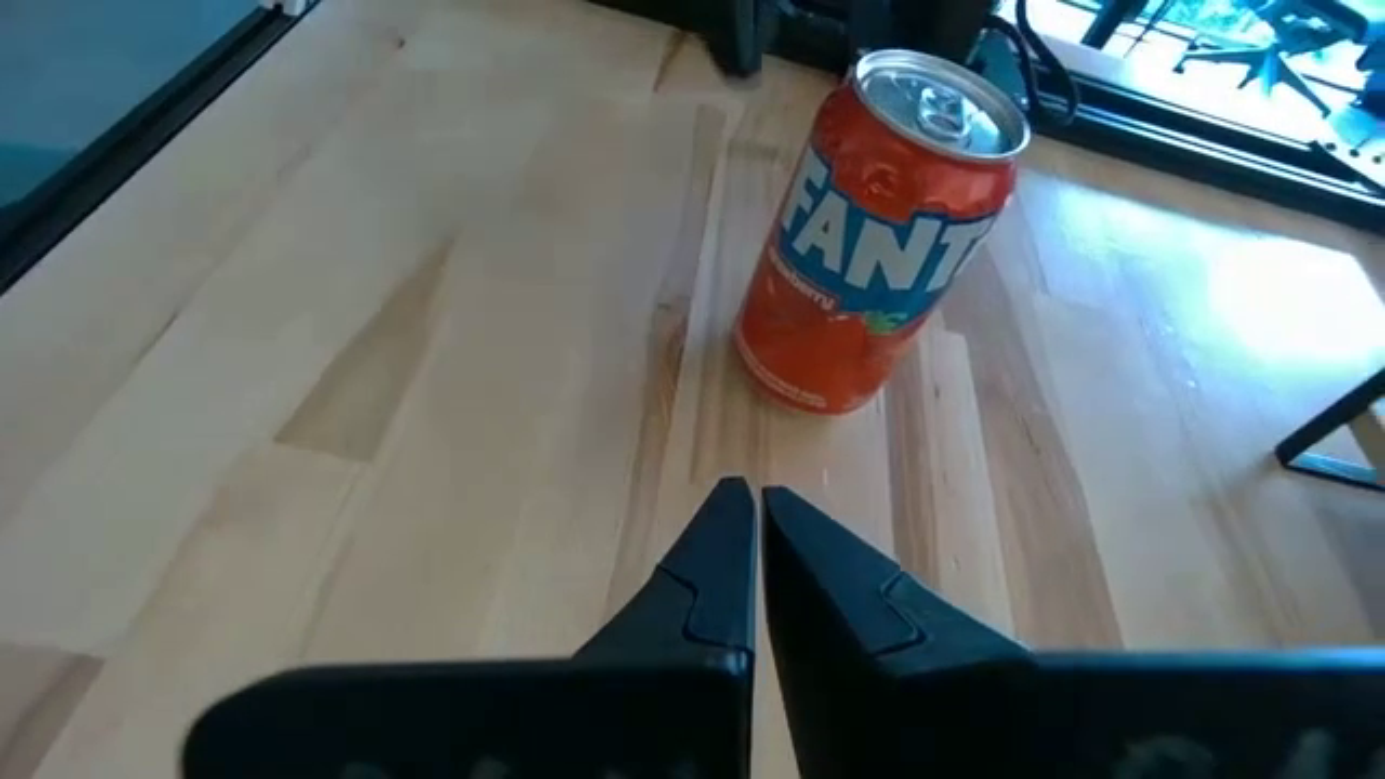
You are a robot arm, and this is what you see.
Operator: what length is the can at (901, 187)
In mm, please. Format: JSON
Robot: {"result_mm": 128}
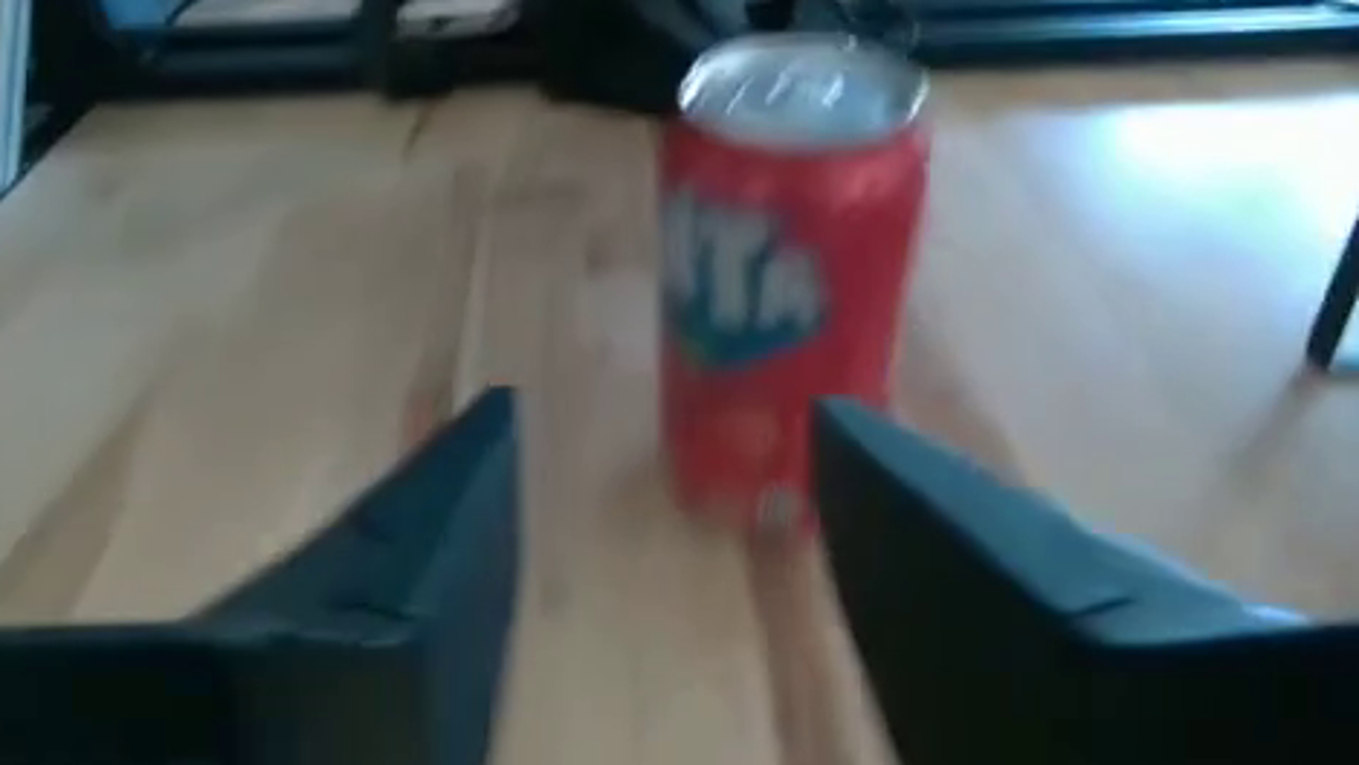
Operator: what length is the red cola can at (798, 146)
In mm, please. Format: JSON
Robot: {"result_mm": 132}
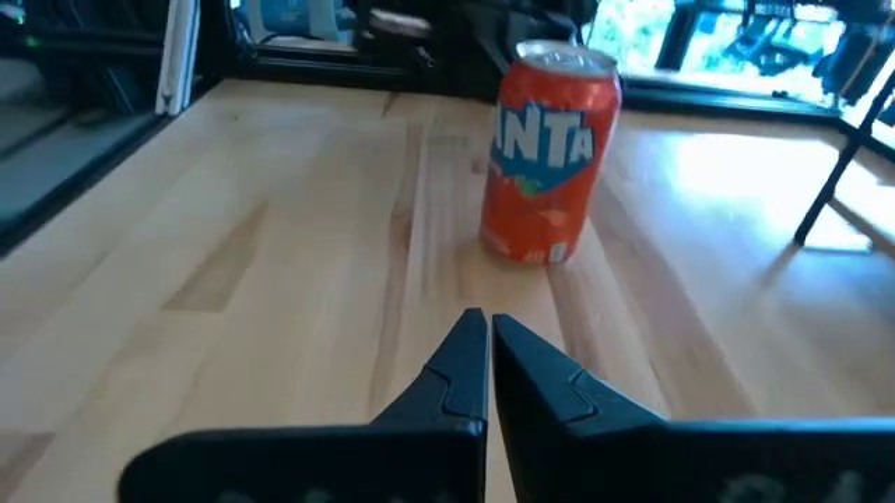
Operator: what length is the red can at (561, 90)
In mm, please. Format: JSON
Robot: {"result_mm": 126}
